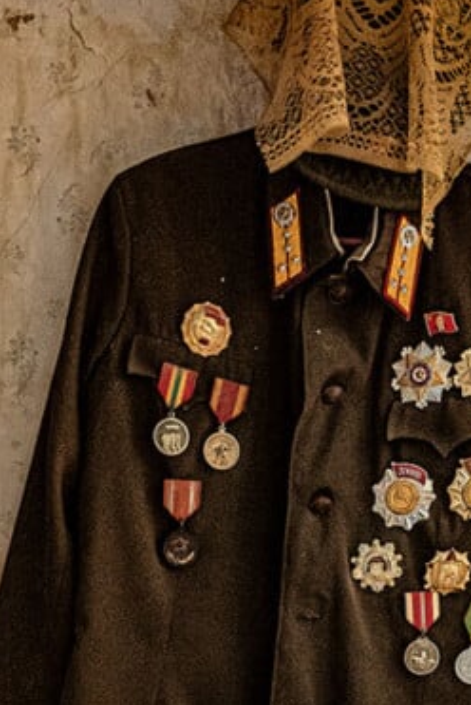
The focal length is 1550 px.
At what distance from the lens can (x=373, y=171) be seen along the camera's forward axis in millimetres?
2052

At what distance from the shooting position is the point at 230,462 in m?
2.10

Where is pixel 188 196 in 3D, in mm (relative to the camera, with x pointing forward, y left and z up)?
(2166, 64, 213)

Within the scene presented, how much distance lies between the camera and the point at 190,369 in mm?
2113

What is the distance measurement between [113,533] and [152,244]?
40 centimetres

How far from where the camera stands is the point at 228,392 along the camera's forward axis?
82.9 inches

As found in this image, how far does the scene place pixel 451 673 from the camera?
6.73 feet

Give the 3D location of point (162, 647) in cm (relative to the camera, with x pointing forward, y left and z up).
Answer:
(207, 10, -40)

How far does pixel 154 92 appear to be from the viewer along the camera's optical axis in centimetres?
226

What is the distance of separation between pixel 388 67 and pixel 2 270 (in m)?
0.64

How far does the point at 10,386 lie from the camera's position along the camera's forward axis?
2.24 metres

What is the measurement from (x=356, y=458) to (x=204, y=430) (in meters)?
0.21

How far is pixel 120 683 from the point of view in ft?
6.71

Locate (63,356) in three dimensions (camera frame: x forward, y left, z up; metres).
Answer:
(2.13, 0.24, -0.01)

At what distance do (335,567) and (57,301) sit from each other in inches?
22.4

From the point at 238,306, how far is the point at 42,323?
0.31 metres

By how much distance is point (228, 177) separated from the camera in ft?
7.11

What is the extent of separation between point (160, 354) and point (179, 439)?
0.40 ft
